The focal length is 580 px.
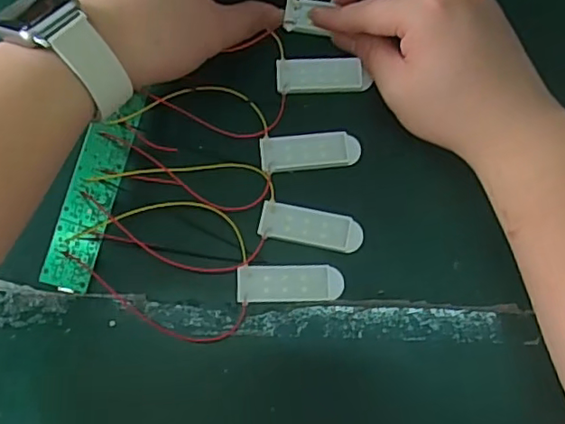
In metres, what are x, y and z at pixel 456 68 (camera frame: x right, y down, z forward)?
(0.087, -0.072, 0.291)

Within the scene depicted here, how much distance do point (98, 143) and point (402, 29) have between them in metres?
0.18

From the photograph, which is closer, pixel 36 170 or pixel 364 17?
pixel 36 170

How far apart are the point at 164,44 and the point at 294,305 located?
6.04 inches

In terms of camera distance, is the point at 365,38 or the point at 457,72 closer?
the point at 457,72

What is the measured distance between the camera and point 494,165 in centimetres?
29.5

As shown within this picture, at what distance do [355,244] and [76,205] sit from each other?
156mm

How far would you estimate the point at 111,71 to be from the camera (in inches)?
10.60

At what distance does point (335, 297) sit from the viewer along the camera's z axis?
322 mm

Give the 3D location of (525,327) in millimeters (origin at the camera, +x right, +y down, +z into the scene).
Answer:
(133, 64, 318)

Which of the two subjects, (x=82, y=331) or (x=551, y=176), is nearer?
(x=551, y=176)

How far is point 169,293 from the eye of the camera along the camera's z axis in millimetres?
325

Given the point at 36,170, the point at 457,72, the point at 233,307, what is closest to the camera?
the point at 36,170

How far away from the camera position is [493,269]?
1.070 ft

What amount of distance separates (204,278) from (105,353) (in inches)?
2.64

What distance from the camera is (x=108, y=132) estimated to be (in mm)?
333

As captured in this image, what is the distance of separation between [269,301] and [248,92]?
0.418 feet

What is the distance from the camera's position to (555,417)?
11.85 inches

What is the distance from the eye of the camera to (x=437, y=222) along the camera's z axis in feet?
1.09

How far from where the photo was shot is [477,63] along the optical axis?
29.3 centimetres

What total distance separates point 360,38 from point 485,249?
0.465 ft

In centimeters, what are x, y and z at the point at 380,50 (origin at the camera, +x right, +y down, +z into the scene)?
(5.6, -9.3, 33.2)

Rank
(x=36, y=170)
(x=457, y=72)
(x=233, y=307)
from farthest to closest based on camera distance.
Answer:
(x=233, y=307) → (x=457, y=72) → (x=36, y=170)
